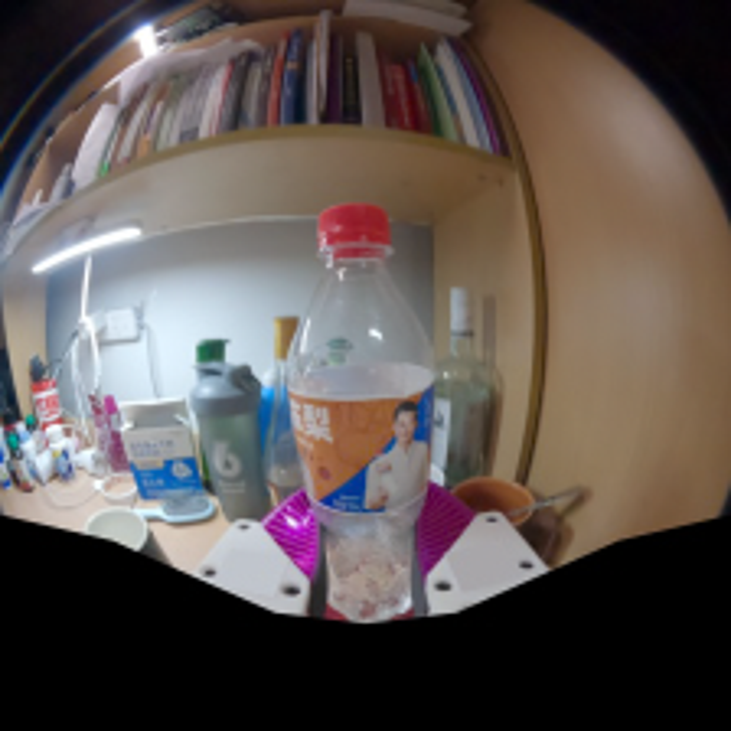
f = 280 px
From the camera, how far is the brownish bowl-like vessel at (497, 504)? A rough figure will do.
30cm
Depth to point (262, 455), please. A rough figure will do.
34cm
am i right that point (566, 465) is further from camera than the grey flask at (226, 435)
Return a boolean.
False
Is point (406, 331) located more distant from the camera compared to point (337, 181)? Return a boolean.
False
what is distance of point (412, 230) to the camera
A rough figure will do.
58cm
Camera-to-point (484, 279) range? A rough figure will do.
36cm
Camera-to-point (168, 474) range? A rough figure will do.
34cm
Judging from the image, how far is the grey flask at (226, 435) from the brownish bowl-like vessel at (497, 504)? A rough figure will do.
34cm
